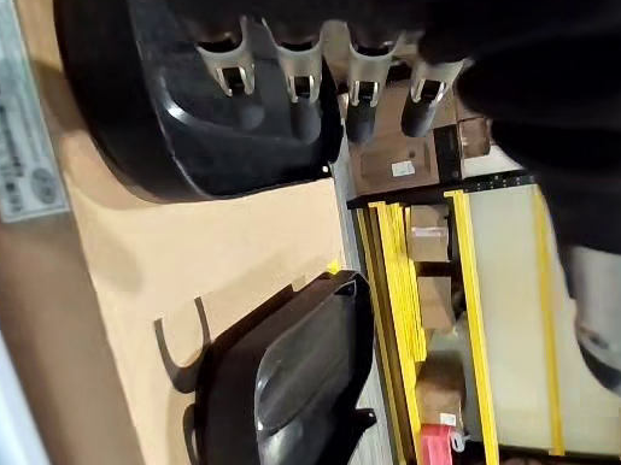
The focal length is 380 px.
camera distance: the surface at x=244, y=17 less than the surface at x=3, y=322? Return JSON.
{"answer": true}
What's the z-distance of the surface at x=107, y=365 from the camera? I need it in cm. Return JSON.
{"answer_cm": 21}
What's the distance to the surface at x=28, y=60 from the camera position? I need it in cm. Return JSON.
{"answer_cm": 18}
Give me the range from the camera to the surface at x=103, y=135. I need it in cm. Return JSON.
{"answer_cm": 21}
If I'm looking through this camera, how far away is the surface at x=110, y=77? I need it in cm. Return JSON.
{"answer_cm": 19}
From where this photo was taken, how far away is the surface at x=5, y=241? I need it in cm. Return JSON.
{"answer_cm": 21}
